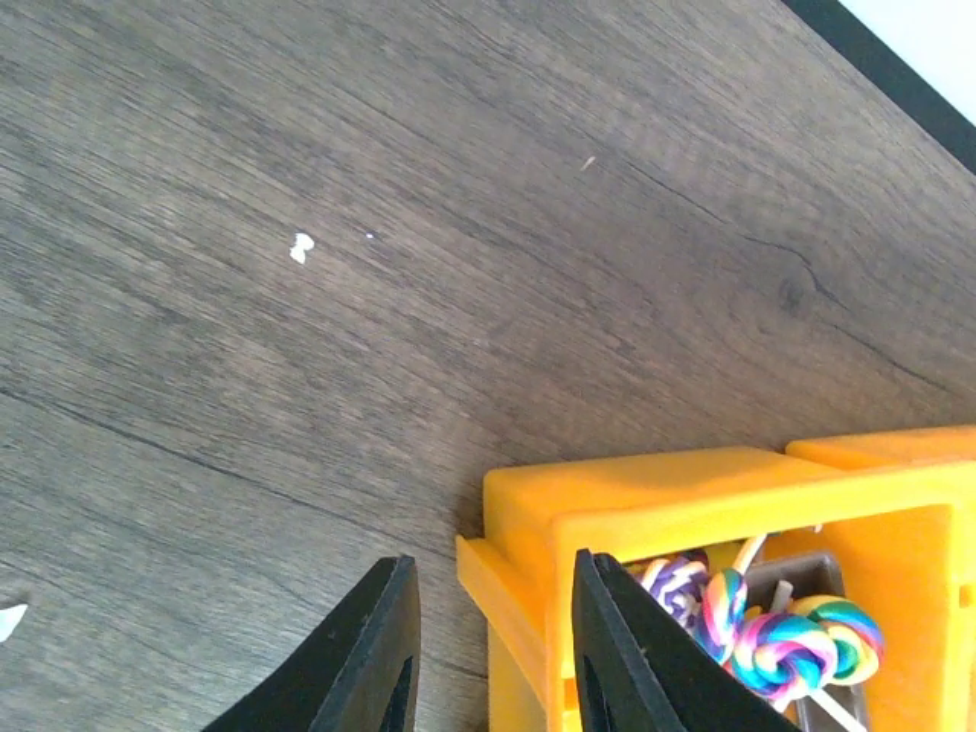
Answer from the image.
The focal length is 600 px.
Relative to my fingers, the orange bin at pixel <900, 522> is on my right.
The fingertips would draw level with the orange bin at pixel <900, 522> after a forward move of 7.4 centimeters.
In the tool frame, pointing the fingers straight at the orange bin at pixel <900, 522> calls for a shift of 12.5 centimeters to the right and 4.7 centimeters down.
